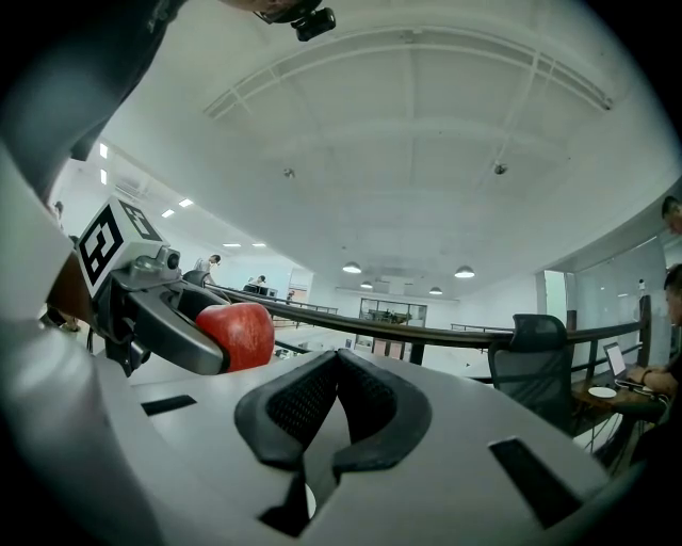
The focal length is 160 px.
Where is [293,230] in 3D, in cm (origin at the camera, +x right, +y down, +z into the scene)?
(-127.3, -106.3, 427.8)

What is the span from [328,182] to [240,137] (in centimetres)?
188.6

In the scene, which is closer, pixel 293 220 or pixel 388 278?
pixel 293 220

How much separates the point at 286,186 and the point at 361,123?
2.060 metres

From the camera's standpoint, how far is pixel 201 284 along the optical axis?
959mm

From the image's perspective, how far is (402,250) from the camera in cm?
496.5

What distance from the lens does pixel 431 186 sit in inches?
105.00

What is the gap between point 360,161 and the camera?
251.5 centimetres

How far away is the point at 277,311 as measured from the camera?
922 millimetres

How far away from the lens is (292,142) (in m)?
2.256

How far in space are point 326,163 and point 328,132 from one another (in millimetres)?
608

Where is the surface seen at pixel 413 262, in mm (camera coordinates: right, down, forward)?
(2665, -238, 5486)

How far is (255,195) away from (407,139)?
120.17 inches

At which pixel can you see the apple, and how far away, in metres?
(238, 334), 0.109 metres

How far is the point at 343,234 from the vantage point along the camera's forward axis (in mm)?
4717

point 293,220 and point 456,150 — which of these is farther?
point 293,220

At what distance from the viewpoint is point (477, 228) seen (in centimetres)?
329.0

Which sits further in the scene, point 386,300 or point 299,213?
point 386,300
